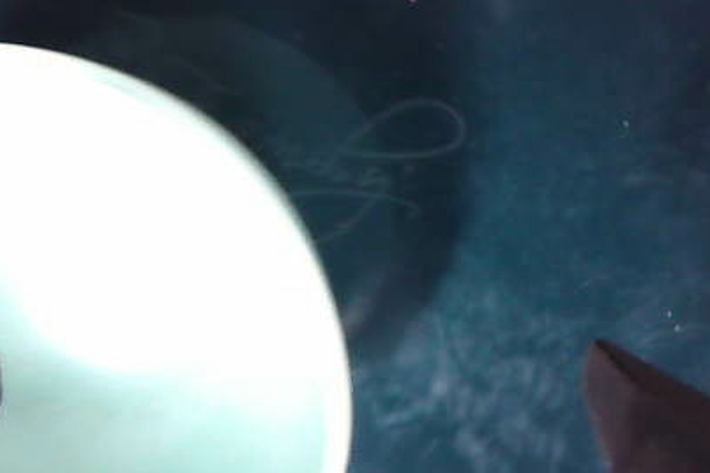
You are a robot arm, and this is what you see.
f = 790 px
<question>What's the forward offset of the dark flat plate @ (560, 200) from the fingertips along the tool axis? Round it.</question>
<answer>2 in</answer>
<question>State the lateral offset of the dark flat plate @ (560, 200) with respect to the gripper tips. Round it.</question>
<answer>Right: 2 in</answer>
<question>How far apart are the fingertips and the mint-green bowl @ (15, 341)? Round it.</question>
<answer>4 in</answer>
